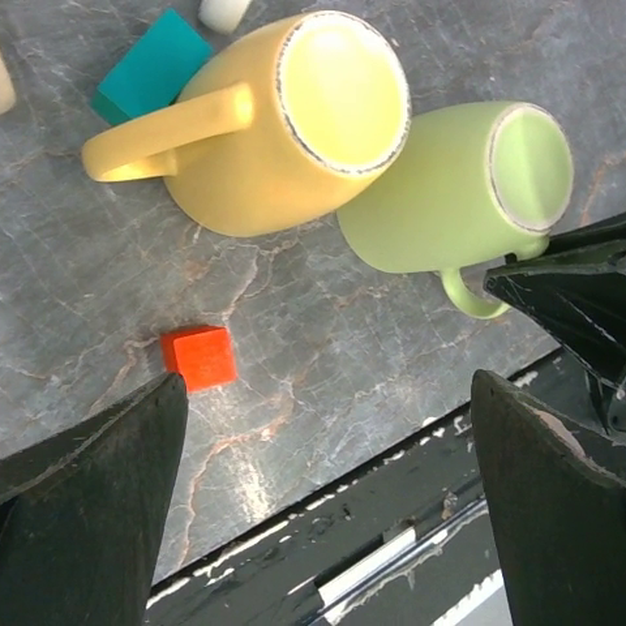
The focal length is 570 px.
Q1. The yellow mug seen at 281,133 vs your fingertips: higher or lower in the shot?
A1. The yellow mug seen at 281,133 is higher in the shot.

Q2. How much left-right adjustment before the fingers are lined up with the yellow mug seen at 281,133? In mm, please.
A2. It's 15 millimetres left.

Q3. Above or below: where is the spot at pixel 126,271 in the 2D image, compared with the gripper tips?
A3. In the 2D image, the spot at pixel 126,271 is above the gripper tips.

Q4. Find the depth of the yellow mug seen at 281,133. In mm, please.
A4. It's 185 millimetres away.

